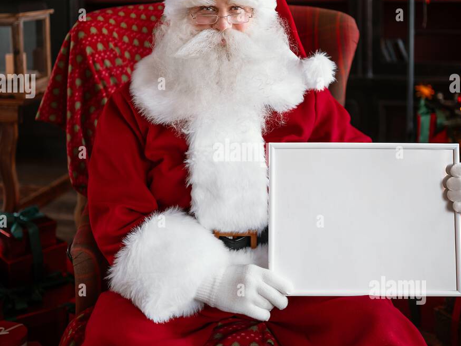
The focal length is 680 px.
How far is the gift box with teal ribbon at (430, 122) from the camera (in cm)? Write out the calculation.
Endpoints: (433, 99), (433, 142)
True size: about 20.4 cm
Size in pixels = 142 - 99 = 43 px
Distance from the camera = focal length * true size / size in pixels = 680 * 20.4 / 43 = 322.6 cm
